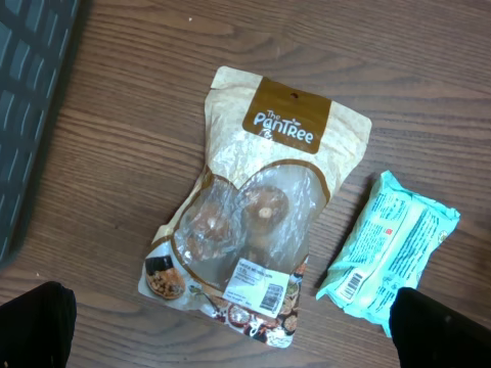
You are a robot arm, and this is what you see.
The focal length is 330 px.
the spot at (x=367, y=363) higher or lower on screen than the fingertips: lower
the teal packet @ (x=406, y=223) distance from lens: 28.3 cm
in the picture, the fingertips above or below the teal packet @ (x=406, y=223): below
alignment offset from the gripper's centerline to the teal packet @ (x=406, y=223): right by 15.2 cm and down by 8.2 cm
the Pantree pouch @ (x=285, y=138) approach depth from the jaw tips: 20.2 cm
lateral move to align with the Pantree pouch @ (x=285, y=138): right by 4.8 cm
